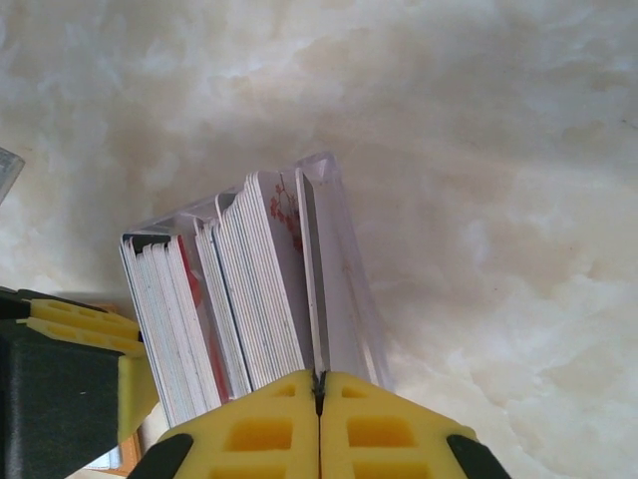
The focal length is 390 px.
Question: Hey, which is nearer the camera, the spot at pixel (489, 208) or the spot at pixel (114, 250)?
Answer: spot at pixel (489, 208)

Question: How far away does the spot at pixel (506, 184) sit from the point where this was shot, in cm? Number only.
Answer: 15.4

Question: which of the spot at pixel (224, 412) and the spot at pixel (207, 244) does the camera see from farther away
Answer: spot at pixel (207, 244)

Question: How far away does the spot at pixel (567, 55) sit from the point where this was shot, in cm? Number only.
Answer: 14.3

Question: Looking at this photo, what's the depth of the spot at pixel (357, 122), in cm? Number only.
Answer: 17.1

